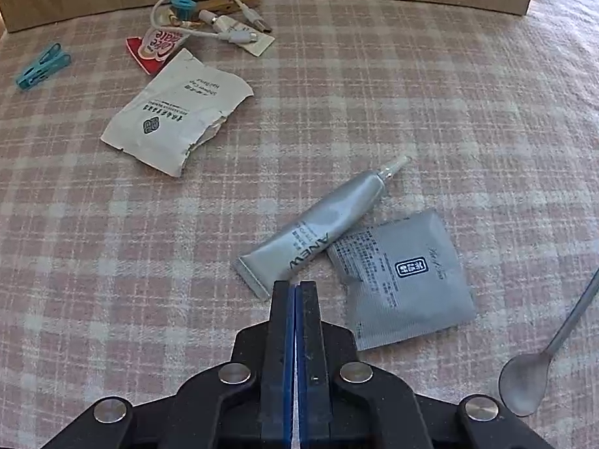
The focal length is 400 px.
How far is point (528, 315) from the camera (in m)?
0.210
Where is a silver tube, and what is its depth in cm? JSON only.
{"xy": [316, 235], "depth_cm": 22.4}
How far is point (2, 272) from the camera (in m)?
0.218
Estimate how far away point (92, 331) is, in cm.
20.5
